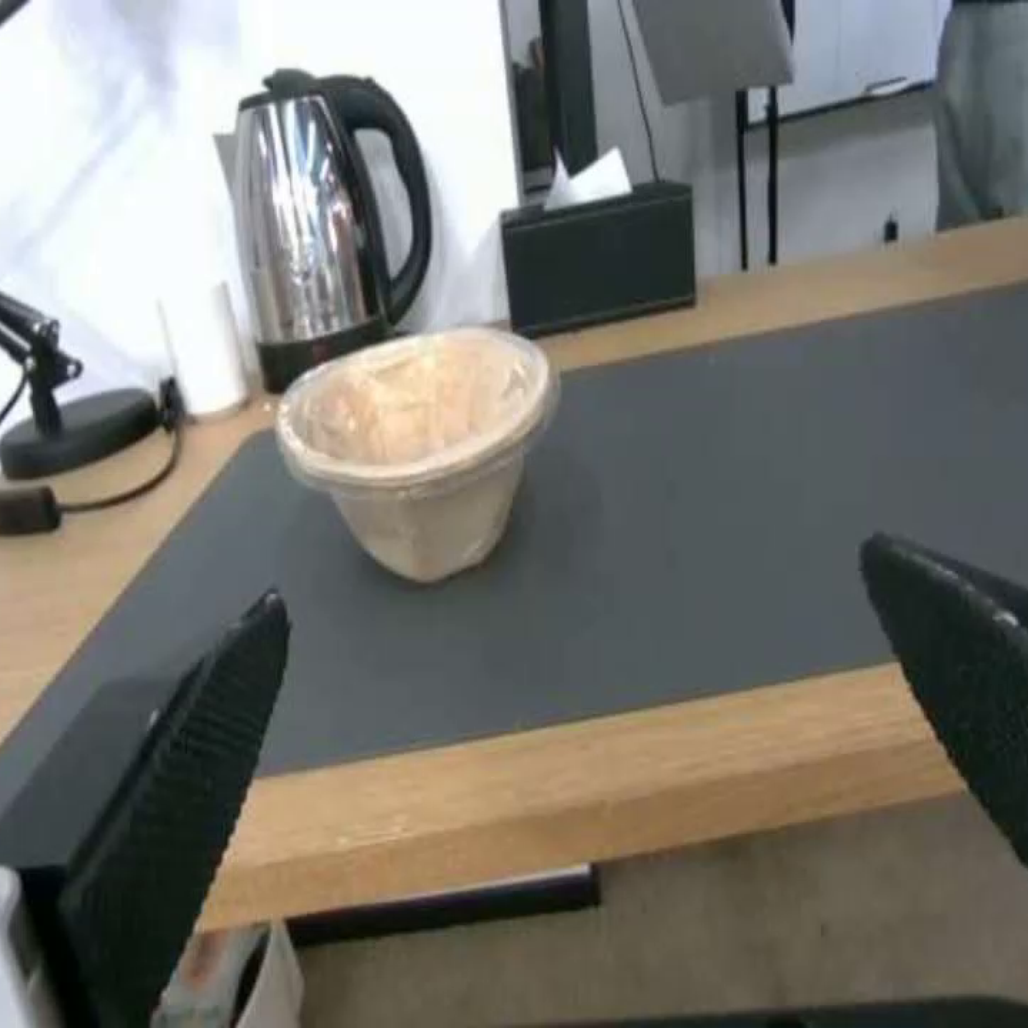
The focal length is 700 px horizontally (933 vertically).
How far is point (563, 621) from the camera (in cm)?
30.9
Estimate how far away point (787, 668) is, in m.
0.257
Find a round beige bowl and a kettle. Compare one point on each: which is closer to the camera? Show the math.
Round beige bowl: at (414, 430), depth ≈ 45.1 cm
Kettle: at (324, 294), depth ≈ 69.8 cm
Comparison: 45.1 < 69.8
Closer to the camera: round beige bowl
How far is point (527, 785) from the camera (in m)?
0.235
